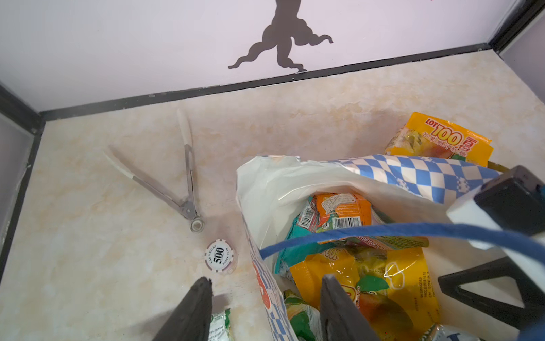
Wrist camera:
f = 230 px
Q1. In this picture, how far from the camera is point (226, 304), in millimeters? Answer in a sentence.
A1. Point (226, 304) lies at roughly 351 mm from the camera.

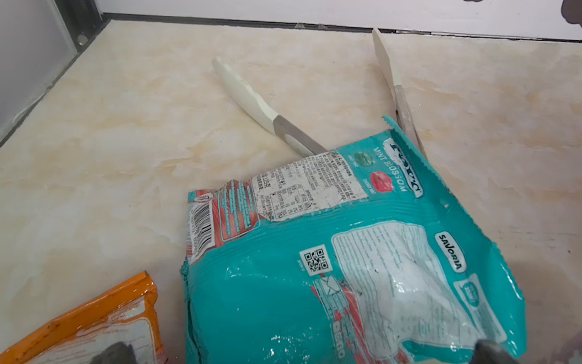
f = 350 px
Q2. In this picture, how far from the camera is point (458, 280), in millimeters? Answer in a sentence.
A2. Point (458, 280) lies at roughly 165 mm from the camera.

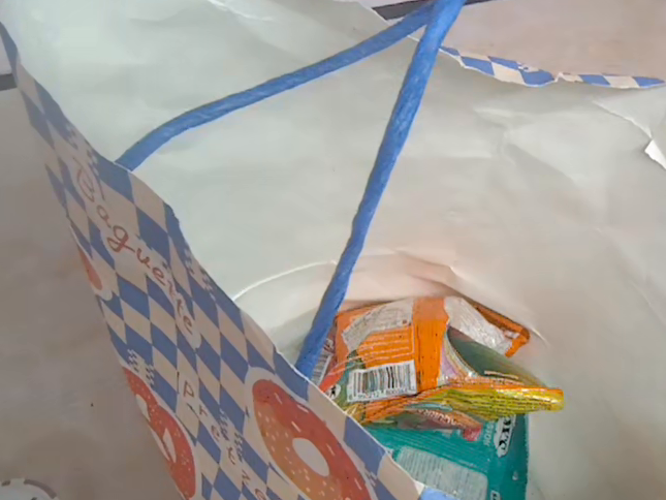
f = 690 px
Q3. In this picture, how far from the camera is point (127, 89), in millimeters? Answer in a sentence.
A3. Point (127, 89) lies at roughly 265 mm from the camera.

